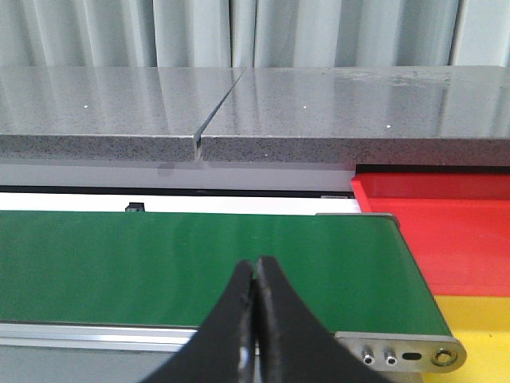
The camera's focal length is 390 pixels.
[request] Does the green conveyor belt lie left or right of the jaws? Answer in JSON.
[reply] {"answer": "left"}
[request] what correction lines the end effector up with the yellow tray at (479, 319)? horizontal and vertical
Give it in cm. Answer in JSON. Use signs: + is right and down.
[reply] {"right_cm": 19.1, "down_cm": 15.9}
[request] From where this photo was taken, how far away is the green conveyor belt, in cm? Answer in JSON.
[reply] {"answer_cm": 31.6}
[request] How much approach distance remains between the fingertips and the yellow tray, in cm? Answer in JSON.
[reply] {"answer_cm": 18.2}
